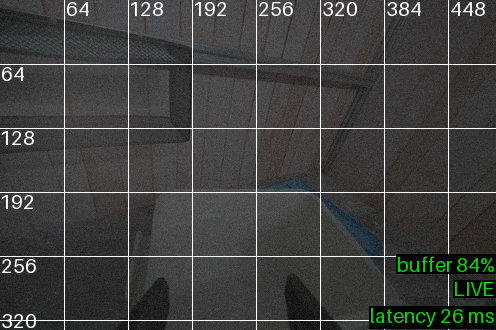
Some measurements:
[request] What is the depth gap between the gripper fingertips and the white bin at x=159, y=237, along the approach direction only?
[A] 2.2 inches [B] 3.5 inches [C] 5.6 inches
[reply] [C] 5.6 inches
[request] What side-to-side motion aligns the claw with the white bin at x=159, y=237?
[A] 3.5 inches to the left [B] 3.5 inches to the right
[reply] [A] 3.5 inches to the left
